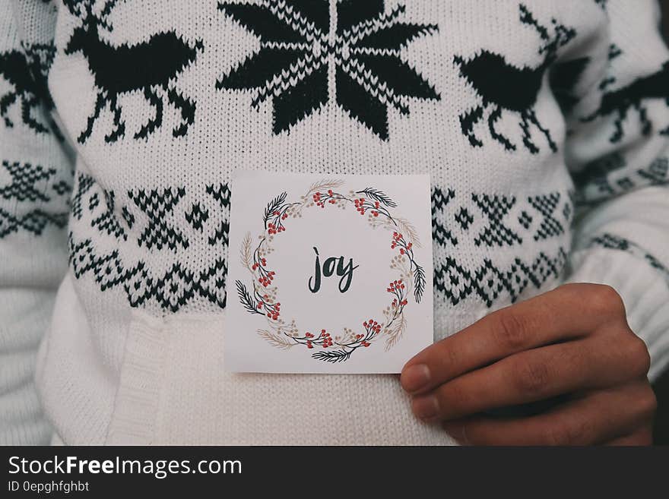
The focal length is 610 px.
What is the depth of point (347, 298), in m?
0.282
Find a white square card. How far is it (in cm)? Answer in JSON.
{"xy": [328, 273], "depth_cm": 28.1}
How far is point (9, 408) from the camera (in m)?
0.346
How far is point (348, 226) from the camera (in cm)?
28.4
